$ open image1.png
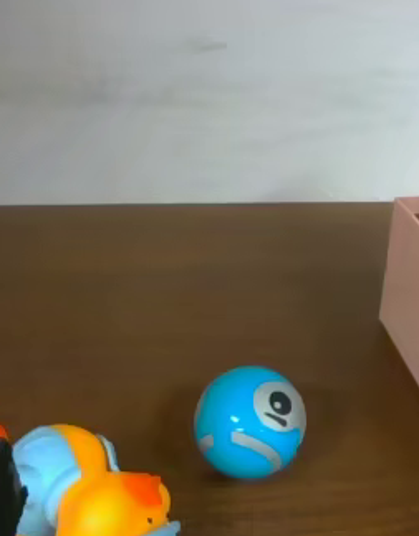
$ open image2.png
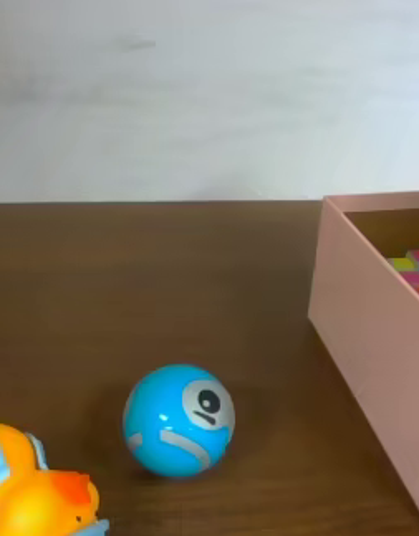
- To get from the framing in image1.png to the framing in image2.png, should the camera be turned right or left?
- Right
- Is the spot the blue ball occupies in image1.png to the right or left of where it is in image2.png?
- Right
